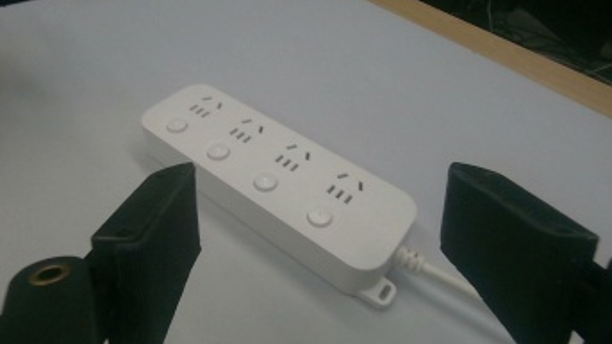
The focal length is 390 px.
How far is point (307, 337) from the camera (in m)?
0.214
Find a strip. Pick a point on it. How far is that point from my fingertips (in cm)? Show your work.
Where the fingertips would meet: pixel (308, 186), depth ≈ 11.2 cm
Strip: pixel (281, 177), depth ≈ 25.3 cm
Ahead = object depth - fingertip depth = 25.3 - 11.2 = 14.1 cm
Right of the fingertips ≈ -0.7 cm
Down from the fingertips ≈ 0.2 cm
Distance = sqrt(ahead^2 + right^2 + down^2) = sqrt(14.1^2 + (-0.7)^2 + 0.2^2) = 14.1 cm
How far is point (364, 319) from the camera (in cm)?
22.2
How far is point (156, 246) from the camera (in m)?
0.071
